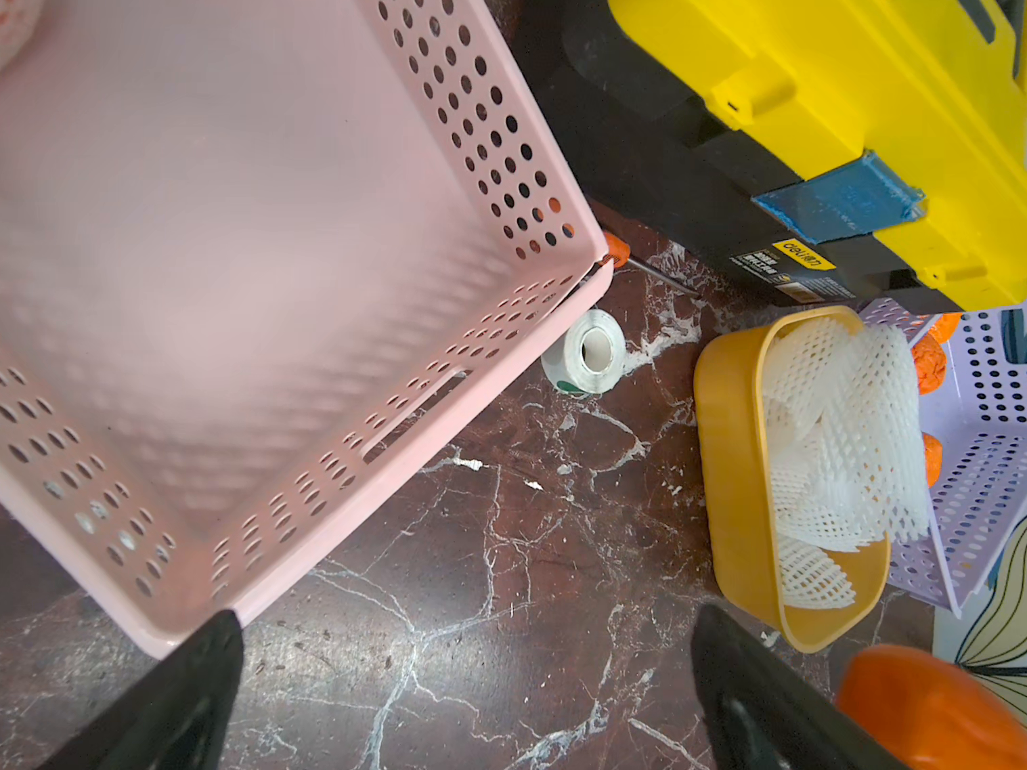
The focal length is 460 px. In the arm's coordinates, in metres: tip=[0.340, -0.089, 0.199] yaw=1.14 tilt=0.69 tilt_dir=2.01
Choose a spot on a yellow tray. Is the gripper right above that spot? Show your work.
Yellow tray: pixel (727, 376)
Spot straight below the gripper: (350, 513)
Gap right in the image ≈ 0.296 m
Gap up in the image ≈ 0.056 m
Image right, in the arm's axes = (cos(yaw), sin(yaw)) = (cos(1.14), sin(1.14)) = (0.418, 0.909)
Image up, in the arm's axes = (-sin(yaw), cos(yaw)) = (-0.909, 0.418)
Move = gap right · image right + gap up · image up = 0.296 · (0.418, 0.909) + 0.056 · (-0.909, 0.418) = (0.073, 0.292) m
Goal = tip + move = (0.340, -0.089) + (0.073, 0.292) = (0.413, 0.203) m
Length of the move = √(0.073² + 0.292²) = 0.301 m
Lined up (within 0.02 m)? 0.301 ≥ 0.02, so no
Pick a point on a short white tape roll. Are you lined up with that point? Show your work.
Short white tape roll: pixel (583, 362)
Spot straight below the gripper: (350, 513)
Gap right in the image ≈ 0.167 m
Gap up in the image ≈ 0.063 m
Image right, in the arm's axes = (cos(yaw), sin(yaw)) = (cos(1.14), sin(1.14)) = (0.418, 0.909)
Image up, in the arm's axes = (-sin(yaw), cos(yaw)) = (-0.909, 0.418)
Move = gap right · image right + gap up · image up = 0.167 · (0.418, 0.909) + 0.063 · (-0.909, 0.418) = (0.013, 0.178) m
Goal = tip + move = (0.340, -0.089) + (0.013, 0.178) = (0.353, 0.089) m
Length of the move = √(0.013² + 0.178²) = 0.178 m
Lined up (within 0.02 m)? 0.178 ≥ 0.02, so no
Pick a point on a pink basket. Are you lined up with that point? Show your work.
Pink basket: pixel (167, 272)
Spot straight below the gripper: (350, 513)
Gap right in the image ≈ -0.071 m
Gap up in the image ≈ 0.101 m
Image right, in the arm's axes = (cos(yaw), sin(yaw)) = (cos(1.14), sin(1.14)) = (0.418, 0.909)
Image up, in the arm's axes = (-sin(yaw), cos(yaw)) = (-0.909, 0.418)
Move = gap right · image right + gap up · image up = -0.071 · (0.418, 0.909) + 0.101 · (-0.909, 0.418) = (-0.121, -0.022) m
Goal = tip + move = (0.340, -0.089) + (-0.121, -0.022) = (0.219, -0.111) m
Length of the move = √((-0.121)² + (-0.022)²) = 0.123 m
Lined up (within 0.02 m)? 0.123 ≥ 0.02, so no
